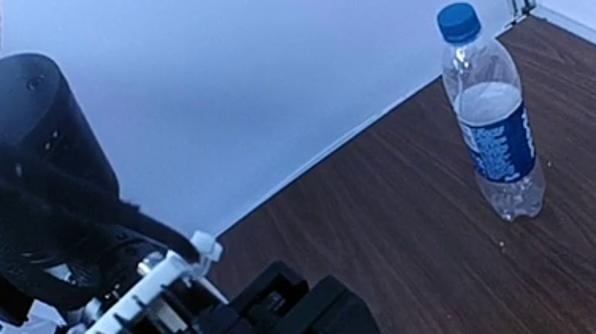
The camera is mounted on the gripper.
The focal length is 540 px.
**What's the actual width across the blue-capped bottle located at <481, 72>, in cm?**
around 6 centimeters

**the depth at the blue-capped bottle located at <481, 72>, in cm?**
around 39 centimeters

